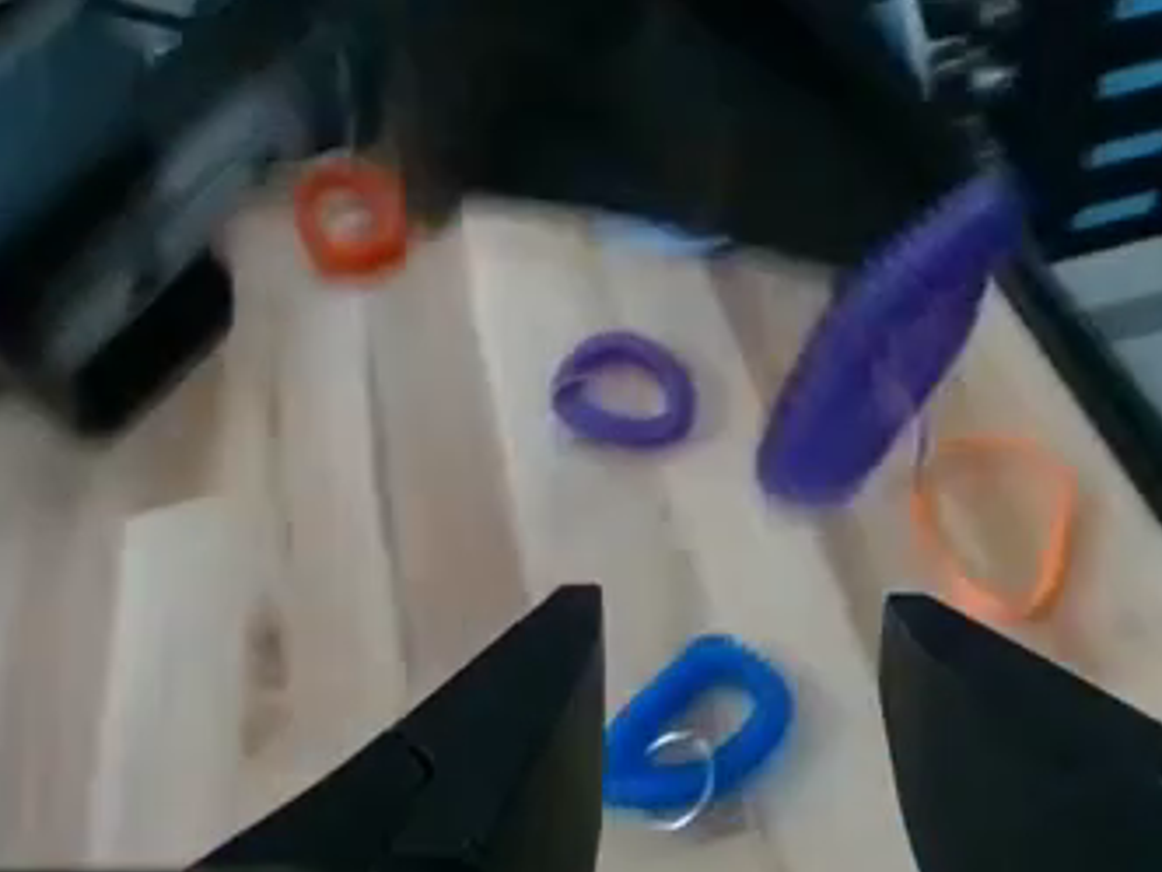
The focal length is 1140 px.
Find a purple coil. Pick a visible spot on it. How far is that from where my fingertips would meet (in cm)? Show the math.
Where the fingertips would meet: pixel (742, 660), depth ≈ 11.0 cm
Purple coil: pixel (883, 348), depth ≈ 13.1 cm
Ahead = object depth − fingertip depth = 13.1 − 11.0 = 2.1 cm
Right of the fingertips ≈ 1.8 cm
Down from the fingertips ≈ -3.2 cm
Straight-line distance = √(ahead² + right² + down²) = √(2.1² + 1.8² + (-3.2)²) = 4.2 cm
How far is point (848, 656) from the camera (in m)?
0.32
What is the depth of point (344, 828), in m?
0.06
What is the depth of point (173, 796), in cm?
31.7
